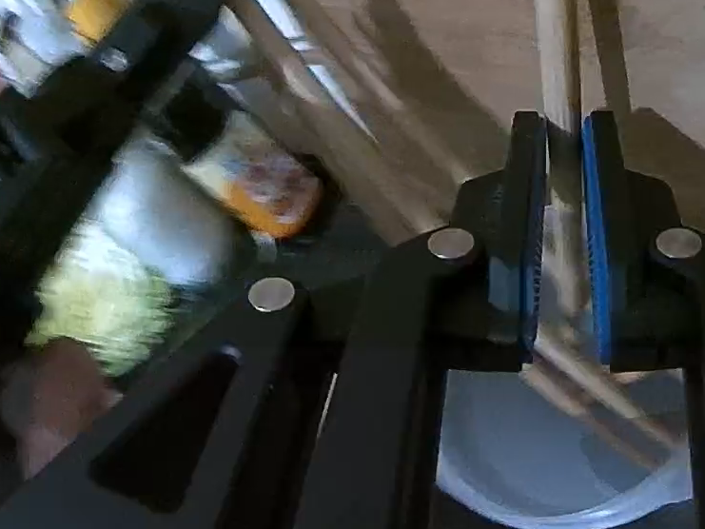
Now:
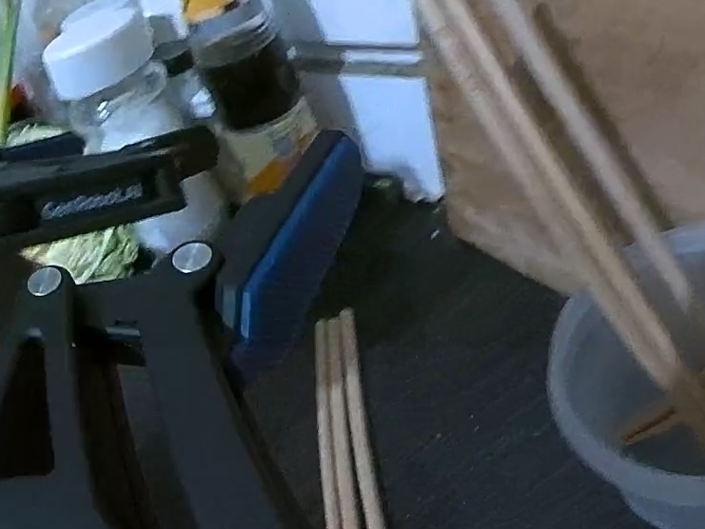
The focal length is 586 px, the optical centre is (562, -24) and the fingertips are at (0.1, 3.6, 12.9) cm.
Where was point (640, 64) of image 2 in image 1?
[442, 42]
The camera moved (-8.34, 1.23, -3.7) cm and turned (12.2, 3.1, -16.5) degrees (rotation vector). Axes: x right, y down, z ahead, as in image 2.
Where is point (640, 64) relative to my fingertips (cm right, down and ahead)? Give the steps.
Match in image 1: (442, 42)
Lens distortion: small
Corrected for the turn = (442, 42) rotated by (-12.2, -3.1, 16.5) degrees = (370, 129)
Shift in x = 370 - 640 = -270 px
Pixels from centre = 370 - 562 = -192 px
Depth = (focal length * move right - pixels from centre * move ahead) / shift = (586 * (-8.34) - (-192) * (-3.7)) / (-270) = (-4887.24 - 710.4) / (-270) = -5597.64 / (-270) = 20.7 cm
Right of the camera = (x - centre x) * depth / focal length = (640 - 562) * 20.7 / 586 = 2.8 cm
Down from the camera = (y - centre y) * depth / focal length = (64 - (-24)) * 20.7 / 586 = 3.1 cm
Offset = (right, down, depth) - fingertips = (2.8, 3.1, 20.7) - (0.1, 3.6, 12.9) = (2.7, -0.5, 7.8) cm
Between the fingers? no
